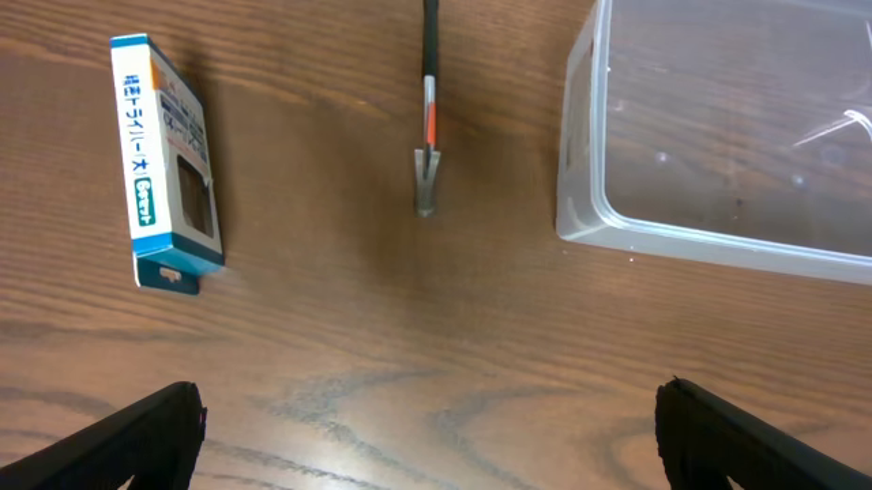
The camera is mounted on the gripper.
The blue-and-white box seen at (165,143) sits twenty-four centimetres from the gripper's fingertips.
